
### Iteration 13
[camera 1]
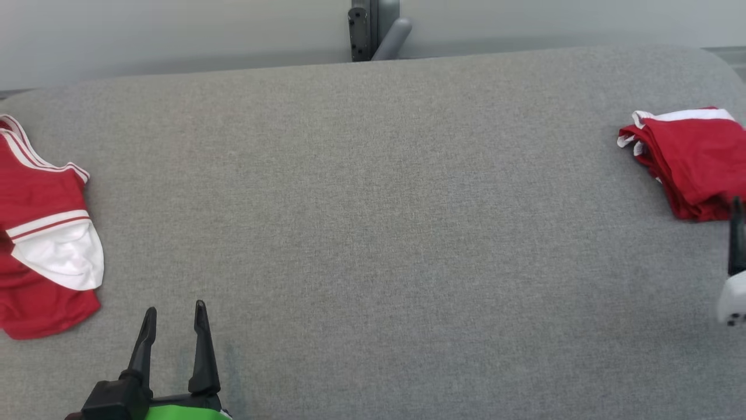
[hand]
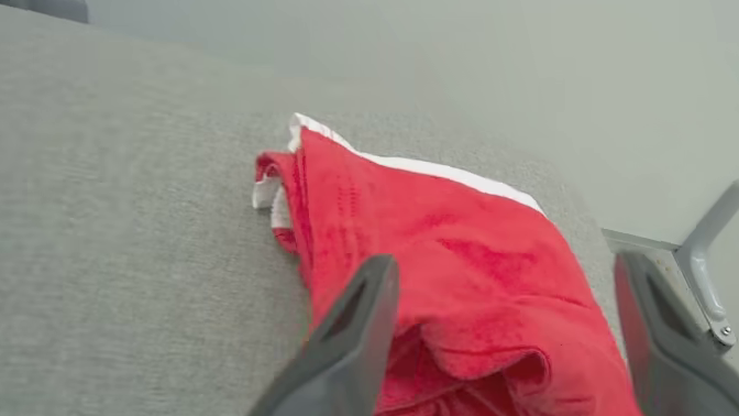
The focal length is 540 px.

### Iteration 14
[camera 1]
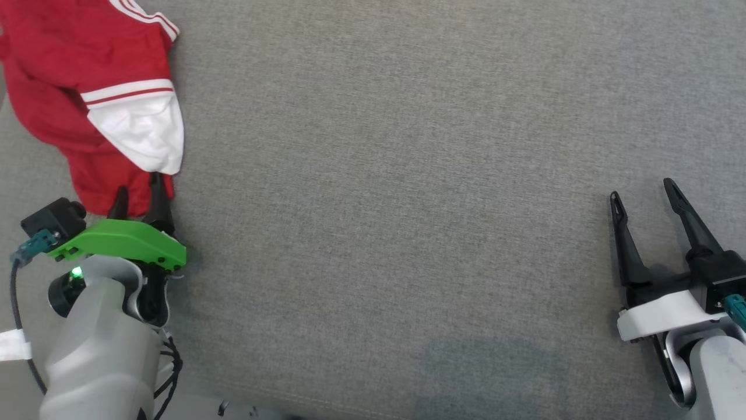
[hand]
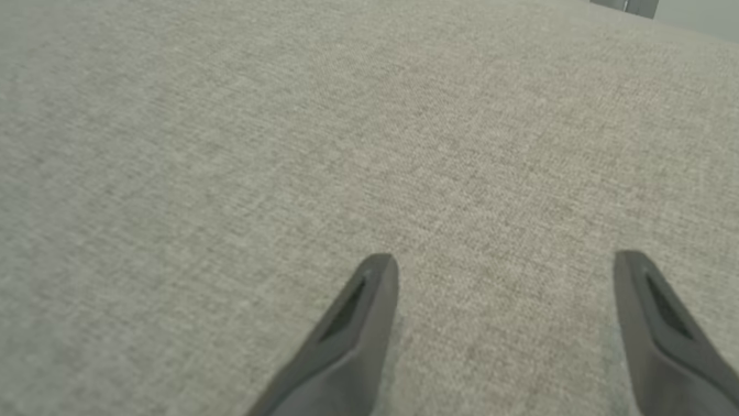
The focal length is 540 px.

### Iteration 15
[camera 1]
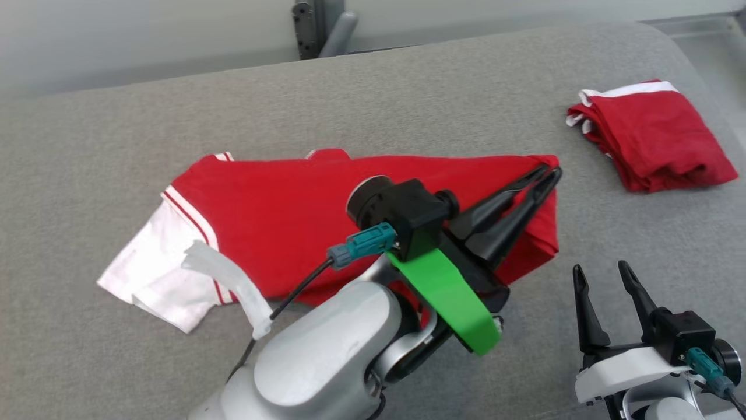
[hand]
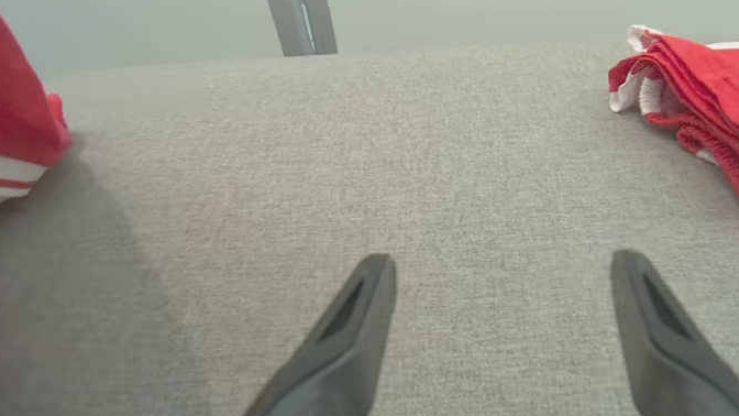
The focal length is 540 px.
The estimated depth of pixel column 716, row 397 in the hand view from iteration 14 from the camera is 7 cm.
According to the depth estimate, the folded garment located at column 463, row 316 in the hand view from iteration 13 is 17 cm from the camera.
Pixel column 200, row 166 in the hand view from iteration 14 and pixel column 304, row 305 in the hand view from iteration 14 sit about 5 cm from each other.
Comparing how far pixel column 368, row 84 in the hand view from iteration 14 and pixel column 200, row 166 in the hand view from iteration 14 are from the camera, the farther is pixel column 368, row 84 in the hand view from iteration 14.
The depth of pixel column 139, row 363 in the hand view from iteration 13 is 20 cm.
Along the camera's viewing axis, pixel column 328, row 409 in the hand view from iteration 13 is 8 cm out.
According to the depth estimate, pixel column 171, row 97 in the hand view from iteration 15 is 38 cm from the camera.
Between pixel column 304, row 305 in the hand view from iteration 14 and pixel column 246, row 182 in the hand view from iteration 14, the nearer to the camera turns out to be pixel column 304, row 305 in the hand view from iteration 14.
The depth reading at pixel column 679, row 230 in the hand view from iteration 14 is 12 cm.
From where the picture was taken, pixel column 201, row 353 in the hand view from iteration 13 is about 21 cm away.
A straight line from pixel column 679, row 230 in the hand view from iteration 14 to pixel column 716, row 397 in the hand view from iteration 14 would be 7 cm long.
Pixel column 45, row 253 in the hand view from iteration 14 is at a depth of 13 cm.
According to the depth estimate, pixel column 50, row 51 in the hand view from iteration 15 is 79 cm from the camera.
